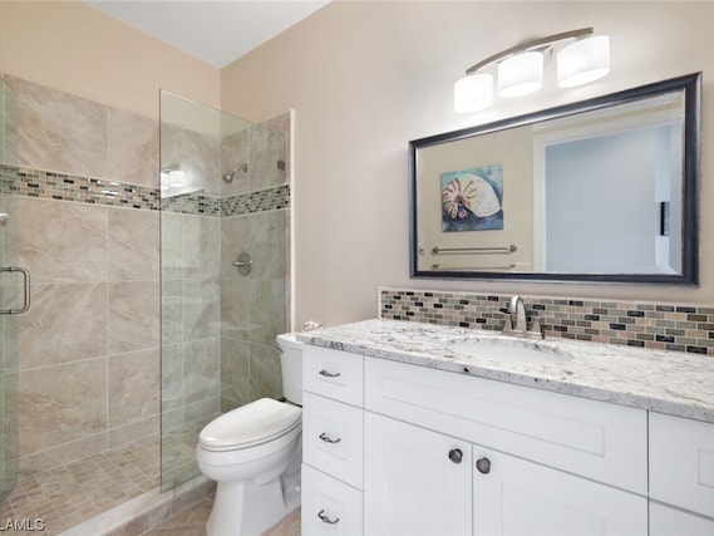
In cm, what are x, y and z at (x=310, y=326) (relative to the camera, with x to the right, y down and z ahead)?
(-24, 31, 186)

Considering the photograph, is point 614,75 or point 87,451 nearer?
point 614,75

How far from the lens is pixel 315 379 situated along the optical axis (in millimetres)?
1248

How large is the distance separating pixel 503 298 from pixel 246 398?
1.68m

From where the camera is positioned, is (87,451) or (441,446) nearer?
(441,446)

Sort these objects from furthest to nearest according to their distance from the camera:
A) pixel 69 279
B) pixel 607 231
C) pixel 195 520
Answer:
pixel 69 279 > pixel 195 520 > pixel 607 231

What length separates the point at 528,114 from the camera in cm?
132

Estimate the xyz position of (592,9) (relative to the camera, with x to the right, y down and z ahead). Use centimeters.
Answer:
(82, -90, 120)

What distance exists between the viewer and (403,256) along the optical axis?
1690 mm

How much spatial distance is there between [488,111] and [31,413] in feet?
8.88

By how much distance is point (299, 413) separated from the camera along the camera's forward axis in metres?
1.62

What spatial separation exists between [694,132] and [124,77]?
111 inches

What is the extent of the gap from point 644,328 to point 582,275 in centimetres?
24

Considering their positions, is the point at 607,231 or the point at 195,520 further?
the point at 195,520

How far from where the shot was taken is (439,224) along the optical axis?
1.57 metres

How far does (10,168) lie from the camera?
1764mm

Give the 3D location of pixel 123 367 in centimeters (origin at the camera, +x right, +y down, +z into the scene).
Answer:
(-143, 61, 217)

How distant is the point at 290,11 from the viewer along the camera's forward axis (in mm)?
2057

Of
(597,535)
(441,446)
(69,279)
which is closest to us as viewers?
(597,535)

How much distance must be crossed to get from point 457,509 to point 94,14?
300 centimetres

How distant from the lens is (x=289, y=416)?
1.61 m

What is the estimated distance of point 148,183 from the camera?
229 cm

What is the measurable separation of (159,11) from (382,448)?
2.58 metres
